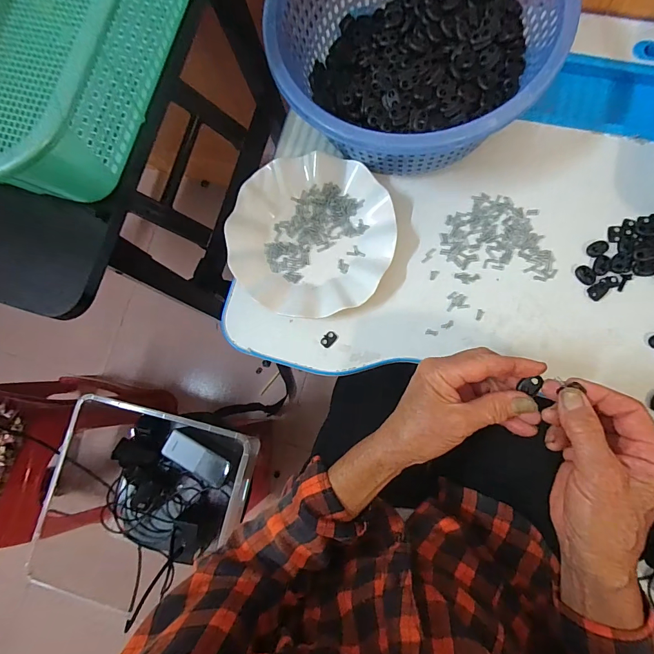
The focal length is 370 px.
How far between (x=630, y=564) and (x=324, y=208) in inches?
16.07

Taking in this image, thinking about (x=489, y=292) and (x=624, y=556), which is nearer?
(x=624, y=556)

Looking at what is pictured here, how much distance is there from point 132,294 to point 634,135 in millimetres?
1283

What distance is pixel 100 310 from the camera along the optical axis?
3.869 feet

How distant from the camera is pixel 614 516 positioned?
0.23 metres

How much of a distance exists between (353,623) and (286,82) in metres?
0.48

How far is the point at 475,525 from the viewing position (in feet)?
1.36

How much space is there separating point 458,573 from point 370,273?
0.32 meters

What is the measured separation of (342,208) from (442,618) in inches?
15.69

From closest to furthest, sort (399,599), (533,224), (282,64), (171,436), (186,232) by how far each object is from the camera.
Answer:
(399,599)
(282,64)
(533,224)
(186,232)
(171,436)

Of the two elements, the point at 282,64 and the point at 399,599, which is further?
the point at 282,64

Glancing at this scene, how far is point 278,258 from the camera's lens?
43.0 centimetres

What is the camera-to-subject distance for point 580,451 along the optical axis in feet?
0.81

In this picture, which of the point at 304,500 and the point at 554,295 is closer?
the point at 304,500

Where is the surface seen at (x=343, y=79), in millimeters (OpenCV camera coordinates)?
(19, -266, 417)

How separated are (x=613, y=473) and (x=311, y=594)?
295 millimetres

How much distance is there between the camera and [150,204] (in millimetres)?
518

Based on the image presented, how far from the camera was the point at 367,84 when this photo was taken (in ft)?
1.29

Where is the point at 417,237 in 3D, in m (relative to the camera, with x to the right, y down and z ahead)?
(0.101, -0.099, 0.416)

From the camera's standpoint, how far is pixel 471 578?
35.3 centimetres

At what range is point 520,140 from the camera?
41.7 cm

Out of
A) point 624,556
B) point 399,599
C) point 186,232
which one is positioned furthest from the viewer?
point 186,232

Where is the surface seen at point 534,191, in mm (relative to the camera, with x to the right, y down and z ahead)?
(226, -147, 405)
